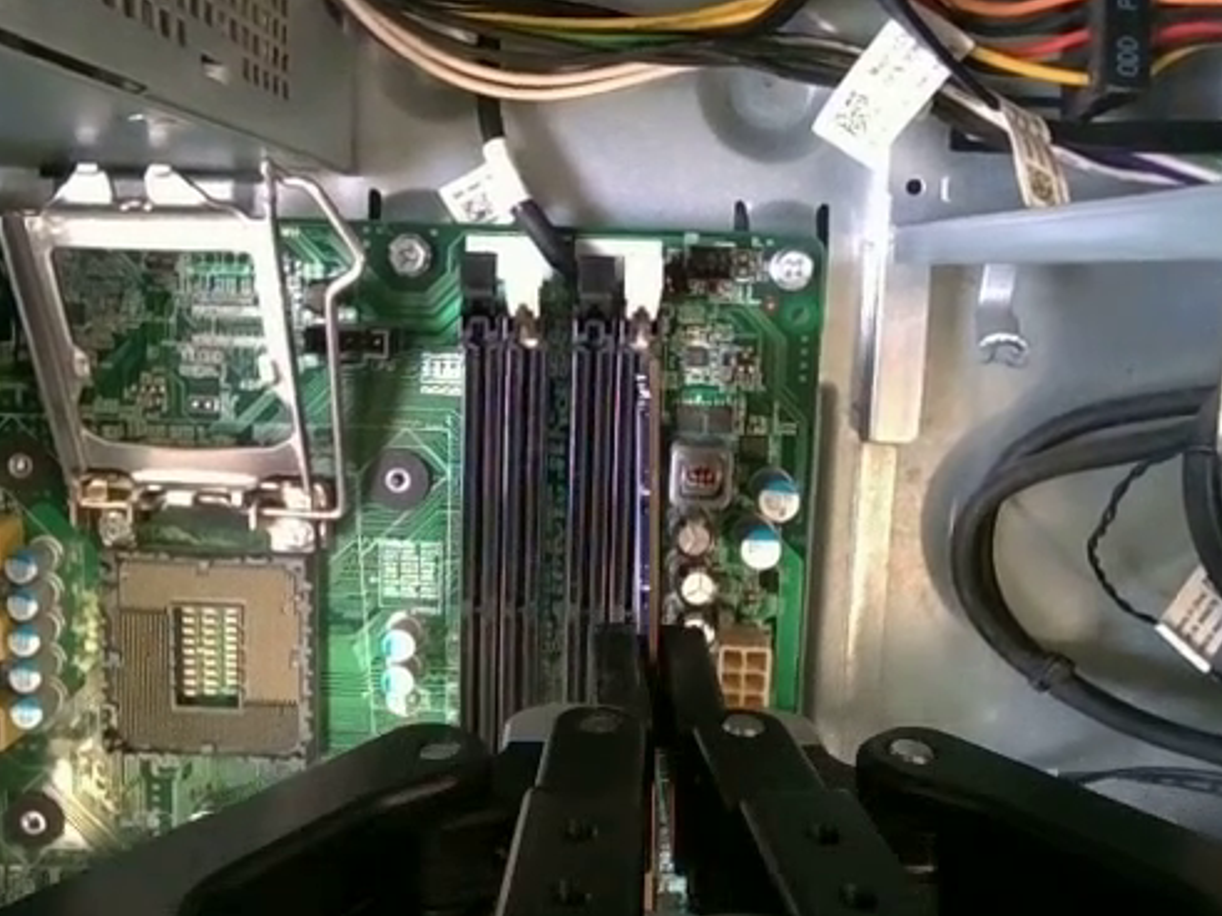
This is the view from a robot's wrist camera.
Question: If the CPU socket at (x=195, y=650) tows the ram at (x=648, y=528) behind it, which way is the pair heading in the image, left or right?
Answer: left

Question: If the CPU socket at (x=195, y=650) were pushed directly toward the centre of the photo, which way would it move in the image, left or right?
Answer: right

